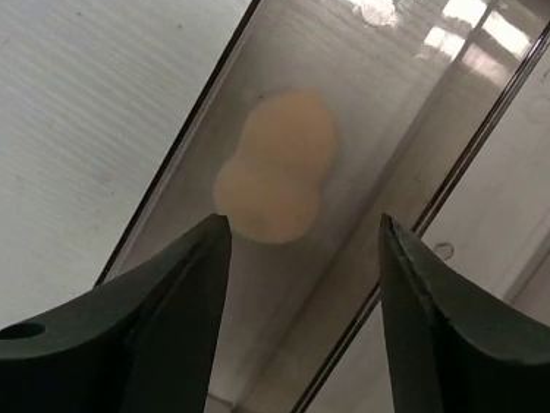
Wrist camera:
### nearer the camera? the spot at (144, 281) or the spot at (66, 57)
spot at (144, 281)

### Judging by depth only, is the spot at (478, 71) nearer to the viewer than the spot at (106, 353)?
No.

### is the spot at (311, 194) further away than 50 cm from cam
No.

### How far does the camera sit from the spot at (508, 201)? Report lengths in centimeters.
23.7

